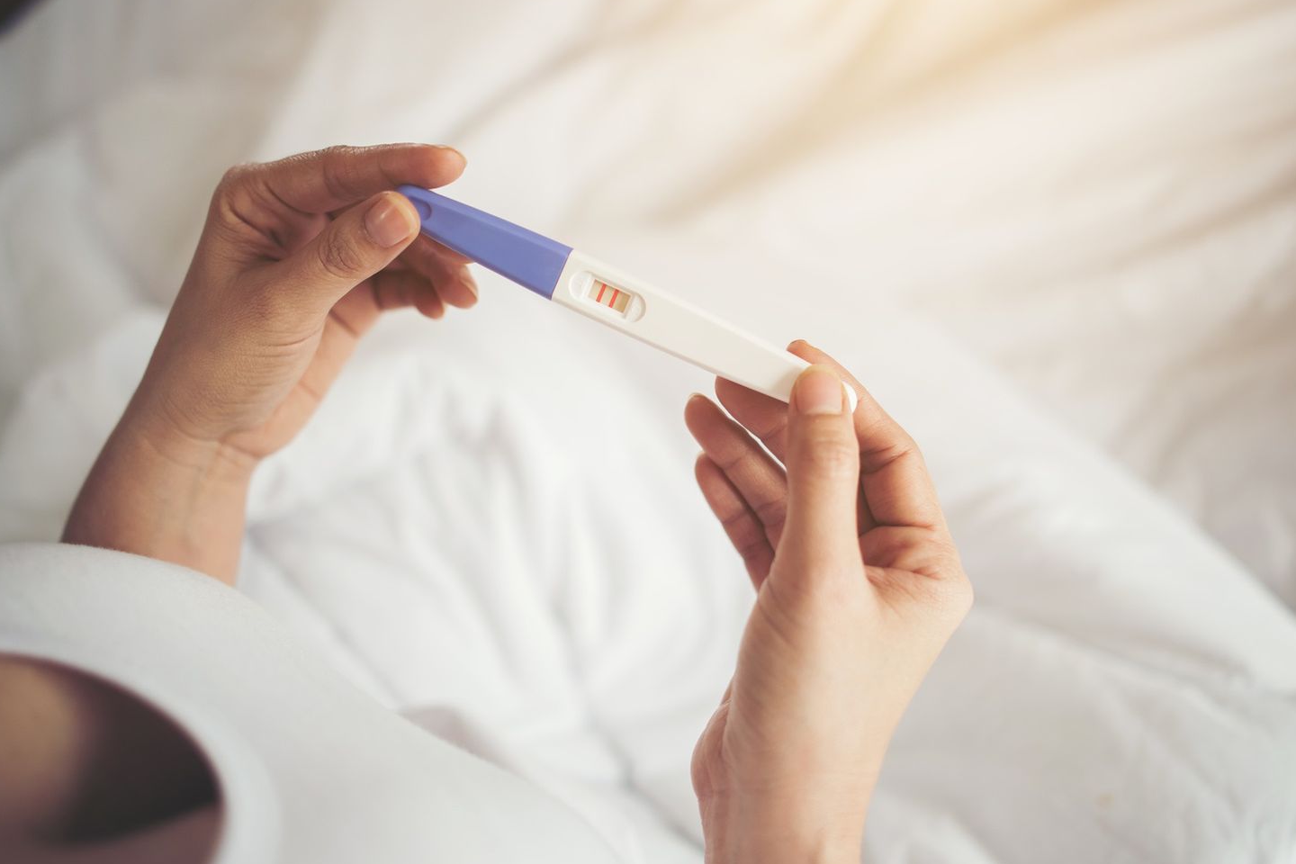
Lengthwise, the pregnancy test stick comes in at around 13.3 cm.
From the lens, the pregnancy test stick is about 29.6 cm away.
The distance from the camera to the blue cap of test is 29.3 cm.
